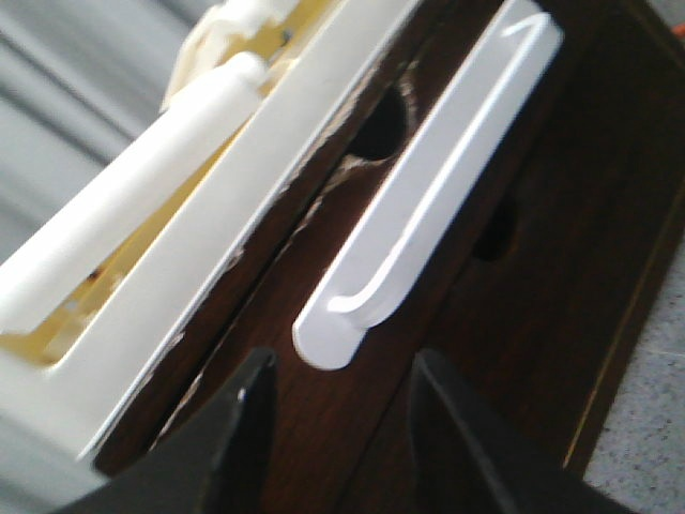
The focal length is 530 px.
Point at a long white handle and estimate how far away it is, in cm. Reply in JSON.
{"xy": [379, 262], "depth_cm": 21.1}
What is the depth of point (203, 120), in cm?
22.1
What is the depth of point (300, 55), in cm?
23.9
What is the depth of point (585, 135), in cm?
28.0
